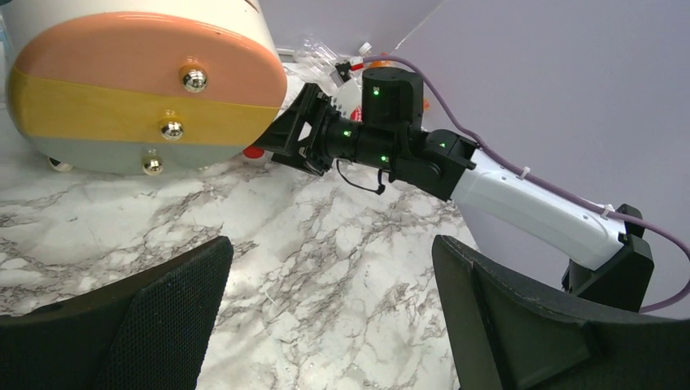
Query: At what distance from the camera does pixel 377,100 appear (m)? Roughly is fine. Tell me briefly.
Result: Along the camera's viewing axis, pixel 377,100 is 0.42 m out.
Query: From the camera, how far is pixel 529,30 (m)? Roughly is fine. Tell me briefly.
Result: Pixel 529,30 appears at a camera distance of 0.74 m.
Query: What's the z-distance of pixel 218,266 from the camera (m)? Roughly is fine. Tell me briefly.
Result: From the lens, pixel 218,266 is about 0.13 m away.
